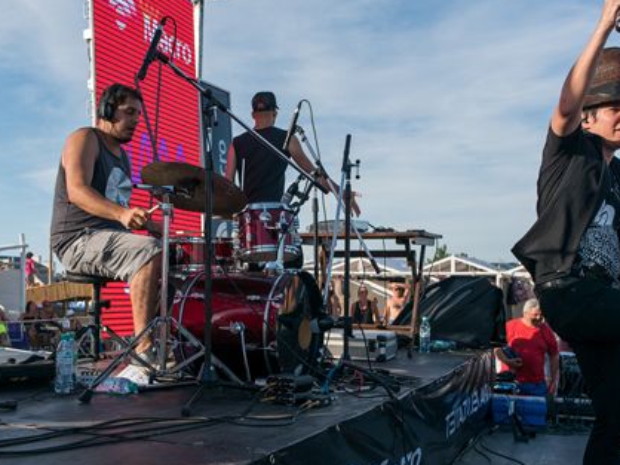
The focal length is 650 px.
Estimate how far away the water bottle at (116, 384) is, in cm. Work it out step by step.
Edge pixels: (95, 387), (138, 390)
Physical size parallel to the image plane: about 20.9 cm
Apparent size = sqrt((138 - 95)^2 + (390 - 387)^2) = 43 px
Distance = focal length * physical size / apparent size = 650 * 20.9 / 43 = 315.9 cm
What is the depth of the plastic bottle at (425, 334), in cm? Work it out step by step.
Edge pixels: (424, 316), (425, 352)
Physical size parallel to the image plane: about 35.8 cm
Apparent size = sqrt((425 - 424)^2 + (352 - 316)^2) = 36 px
Distance = focal length * physical size / apparent size = 650 * 35.8 / 36 = 646.4 cm
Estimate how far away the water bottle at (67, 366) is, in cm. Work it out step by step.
Edge pixels: (66, 331), (65, 394)
Physical size parallel to the image plane: about 32.2 cm
Apparent size = sqrt((66 - 65)^2 + (394 - 331)^2) = 63 px
Distance = focal length * physical size / apparent size = 650 * 32.2 / 63 = 332.2 cm
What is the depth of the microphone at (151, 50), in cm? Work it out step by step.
Edge pixels: (166, 17), (140, 82)
Physical size parallel to the image plane: about 35.0 cm
Apparent size = sqrt((166 - 140)^2 + (82 - 17)^2) = 70 px
Distance = focal length * physical size / apparent size = 650 * 35.0 / 70 = 325.0 cm
